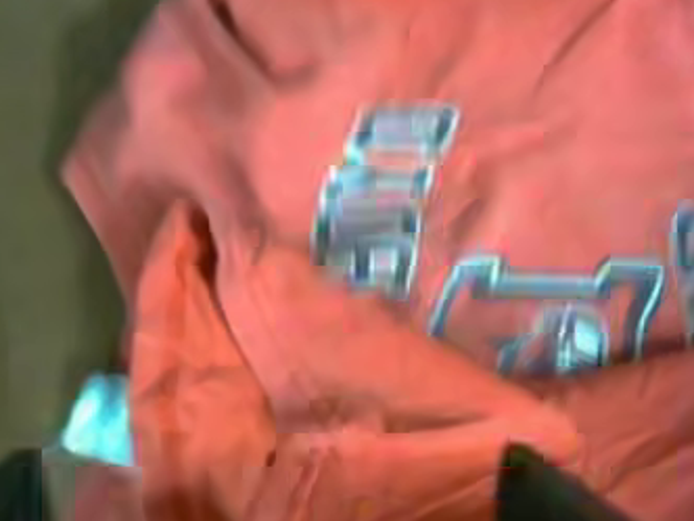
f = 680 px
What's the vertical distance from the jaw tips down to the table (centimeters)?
18.1

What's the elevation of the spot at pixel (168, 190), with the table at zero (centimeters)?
2.0

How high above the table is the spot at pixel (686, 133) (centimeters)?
0.0

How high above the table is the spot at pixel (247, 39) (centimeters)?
2.8

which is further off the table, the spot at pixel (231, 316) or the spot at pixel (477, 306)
spot at pixel (231, 316)

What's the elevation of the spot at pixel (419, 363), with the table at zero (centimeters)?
1.9

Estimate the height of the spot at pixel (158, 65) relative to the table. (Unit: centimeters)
2.3

